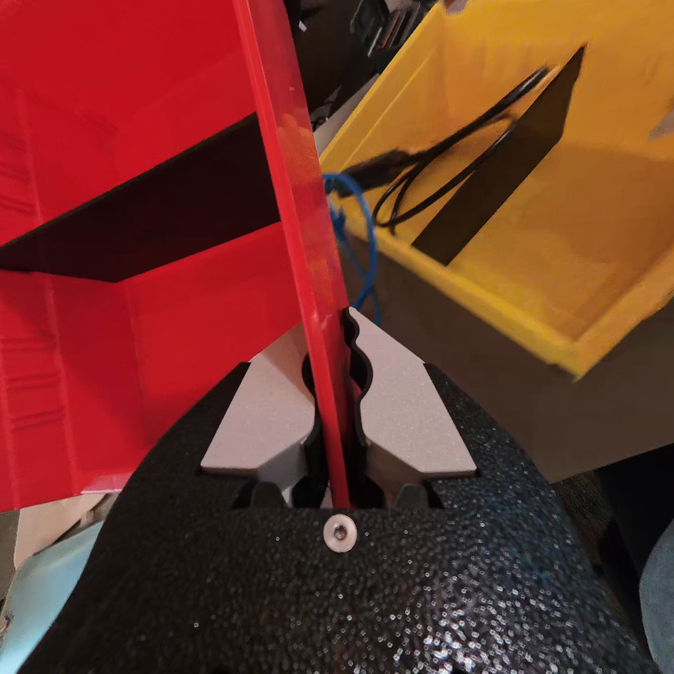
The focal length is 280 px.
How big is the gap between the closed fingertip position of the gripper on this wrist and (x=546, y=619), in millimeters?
128

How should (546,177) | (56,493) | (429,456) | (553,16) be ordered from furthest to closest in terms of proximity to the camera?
(546,177)
(553,16)
(56,493)
(429,456)

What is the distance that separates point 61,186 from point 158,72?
0.10 metres

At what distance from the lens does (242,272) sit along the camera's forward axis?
0.19m

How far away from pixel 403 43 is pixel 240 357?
17.86 inches

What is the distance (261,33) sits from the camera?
0.09 metres

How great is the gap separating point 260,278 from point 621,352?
0.27 m

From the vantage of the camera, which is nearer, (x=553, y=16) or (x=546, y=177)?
(x=553, y=16)

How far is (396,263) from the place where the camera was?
13.06 inches

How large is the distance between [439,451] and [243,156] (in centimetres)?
13.3

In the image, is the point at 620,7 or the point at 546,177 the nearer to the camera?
the point at 620,7

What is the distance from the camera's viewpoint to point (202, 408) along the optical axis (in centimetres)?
7.8

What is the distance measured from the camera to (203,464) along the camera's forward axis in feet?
0.21

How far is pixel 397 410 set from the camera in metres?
0.08

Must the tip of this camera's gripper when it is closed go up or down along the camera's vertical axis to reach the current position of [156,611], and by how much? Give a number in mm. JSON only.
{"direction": "down", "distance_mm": 55}

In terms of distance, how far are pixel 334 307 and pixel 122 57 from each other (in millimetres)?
224

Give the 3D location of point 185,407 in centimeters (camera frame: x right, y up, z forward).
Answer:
(-11.2, -5.2, 20.9)

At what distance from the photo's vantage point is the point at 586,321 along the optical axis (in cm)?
23.0

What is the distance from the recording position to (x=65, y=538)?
1.039ft

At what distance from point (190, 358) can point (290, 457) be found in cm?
17.0

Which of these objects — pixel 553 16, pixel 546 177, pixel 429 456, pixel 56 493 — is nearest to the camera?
pixel 429 456

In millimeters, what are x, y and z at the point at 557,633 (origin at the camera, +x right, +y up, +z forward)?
(31, -42, 40)

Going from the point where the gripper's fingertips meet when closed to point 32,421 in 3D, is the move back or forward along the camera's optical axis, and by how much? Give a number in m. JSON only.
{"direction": "forward", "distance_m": 0.020}

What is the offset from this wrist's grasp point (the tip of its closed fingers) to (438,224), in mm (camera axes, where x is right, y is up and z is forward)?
(89, 84, 97)

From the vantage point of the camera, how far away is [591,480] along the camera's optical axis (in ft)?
2.40

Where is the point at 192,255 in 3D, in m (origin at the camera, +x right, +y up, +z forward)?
(-0.104, 0.059, 0.203)
